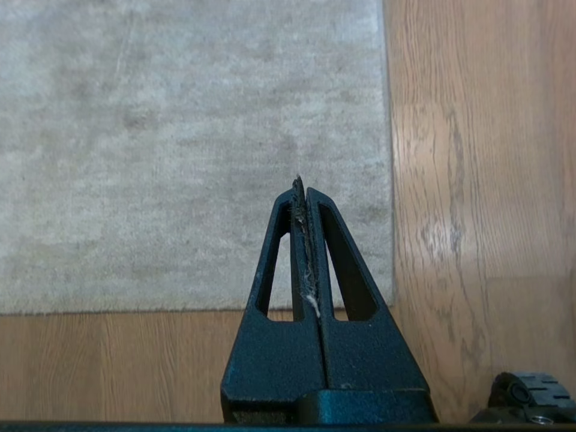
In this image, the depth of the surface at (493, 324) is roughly twenty-five inches.
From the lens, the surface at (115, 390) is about twenty-five inches away.
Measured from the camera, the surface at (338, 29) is twenty-seven inches away.
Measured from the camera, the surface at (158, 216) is twenty-six inches away.
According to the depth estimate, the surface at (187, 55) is twenty-seven inches from the camera.
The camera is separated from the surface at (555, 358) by twenty-five inches.
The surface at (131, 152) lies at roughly twenty-six inches from the camera.
